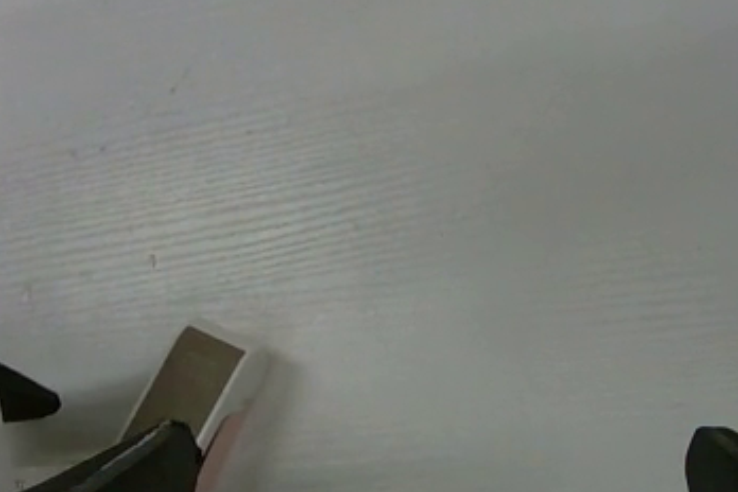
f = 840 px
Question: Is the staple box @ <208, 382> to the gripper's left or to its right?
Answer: Confirmed: left.

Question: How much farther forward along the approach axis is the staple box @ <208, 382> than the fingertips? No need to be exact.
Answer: I'd say 8 cm.

